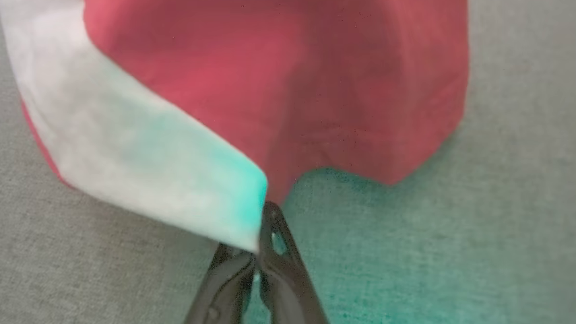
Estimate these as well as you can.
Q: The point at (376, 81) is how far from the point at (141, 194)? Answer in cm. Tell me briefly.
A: That's roughly 7.3 cm.
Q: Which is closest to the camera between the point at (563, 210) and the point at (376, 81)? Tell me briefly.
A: I'd say the point at (376, 81).
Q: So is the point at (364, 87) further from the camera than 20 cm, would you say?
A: No
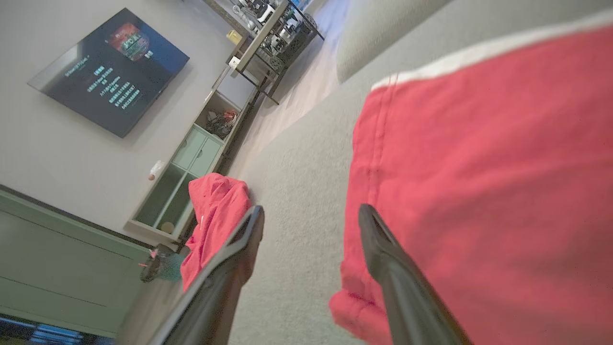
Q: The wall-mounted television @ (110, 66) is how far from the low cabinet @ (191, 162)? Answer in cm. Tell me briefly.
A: That's roughly 119.1 cm.
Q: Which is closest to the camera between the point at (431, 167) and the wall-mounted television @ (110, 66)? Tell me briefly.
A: I'd say the point at (431, 167).
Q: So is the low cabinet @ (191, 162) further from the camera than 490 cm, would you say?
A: No
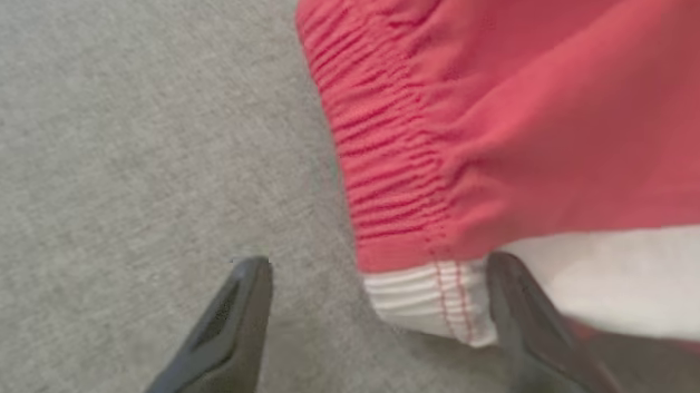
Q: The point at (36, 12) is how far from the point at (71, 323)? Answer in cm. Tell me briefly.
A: That's roughly 11.0 cm.
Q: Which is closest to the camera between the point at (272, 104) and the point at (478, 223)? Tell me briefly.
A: I'd say the point at (478, 223).
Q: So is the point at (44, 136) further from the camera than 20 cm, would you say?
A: No
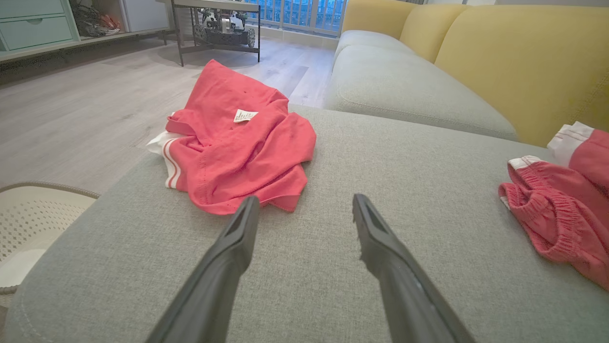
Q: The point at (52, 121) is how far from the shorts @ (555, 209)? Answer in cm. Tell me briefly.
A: That's roughly 164.4 cm.
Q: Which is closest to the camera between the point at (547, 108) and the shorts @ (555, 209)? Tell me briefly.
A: I'd say the shorts @ (555, 209).
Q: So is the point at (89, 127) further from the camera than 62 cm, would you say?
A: Yes
